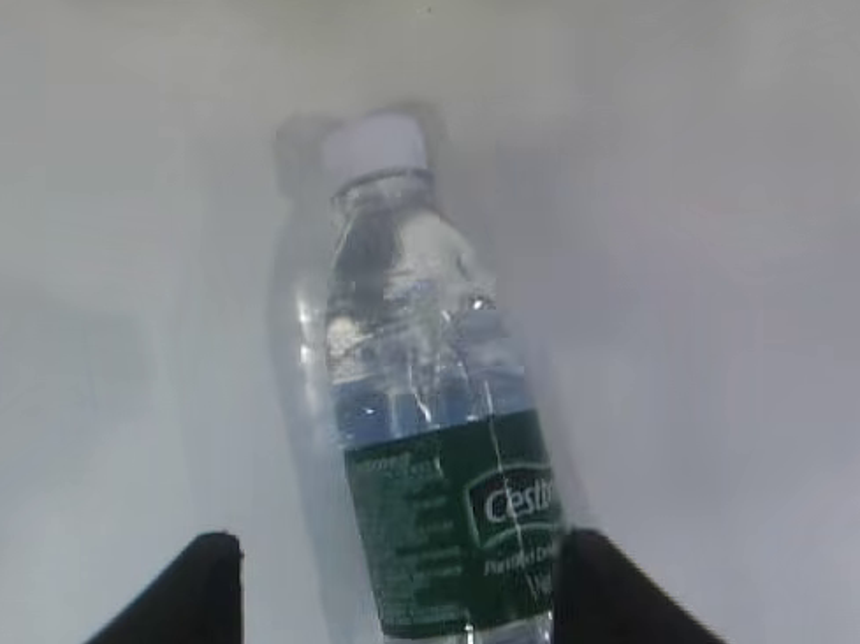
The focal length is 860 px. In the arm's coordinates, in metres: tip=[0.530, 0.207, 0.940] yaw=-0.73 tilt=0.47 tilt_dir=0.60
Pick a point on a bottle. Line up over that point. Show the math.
Bottle: at (438, 498)
Spot straight below the gripper: (331, 508)
Offset right in the image ~ 0.026 m
Offset up in the image ~ 0.007 m
Image right, in the arm's axes = (cos(yaw), sin(yaw)) = (cos(-0.73), sin(-0.73)) = (0.745, -0.667)
Image up, in the arm's axes = (-sin(yaw), cos(yaw)) = (0.667, 0.745)
Move = offset right * image right + offset up * image up = 0.026 * (0.745, -0.667) + 0.007 * (0.667, 0.745) = (0.024, -0.012) m
Target = tip + move = (0.530, 0.207) + (0.024, -0.012) = (0.554, 0.195) m
Distance to move = sqrt(0.024**2 + (-0.012)**2) = 0.027 m
Lined up to begin with (within 0.02 m)? 0.027 >= 0.02, so no
